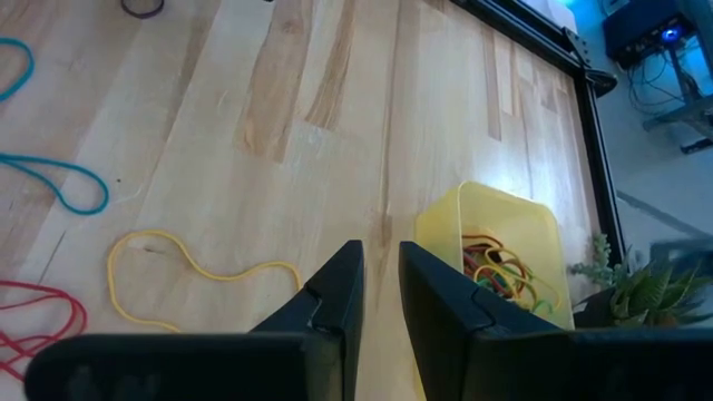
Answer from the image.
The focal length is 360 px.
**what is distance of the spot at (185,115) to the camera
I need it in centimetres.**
Depth: 27.8 cm.

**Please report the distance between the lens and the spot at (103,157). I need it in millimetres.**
Roughly 242 mm from the viewpoint.

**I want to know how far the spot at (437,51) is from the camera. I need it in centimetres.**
The camera is 45.4 cm from the spot at (437,51).

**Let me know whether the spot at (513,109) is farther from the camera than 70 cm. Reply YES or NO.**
NO

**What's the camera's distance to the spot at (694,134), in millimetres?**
It's roughly 3078 mm from the lens.

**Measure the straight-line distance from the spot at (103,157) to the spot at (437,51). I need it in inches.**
Close to 14.9 in.

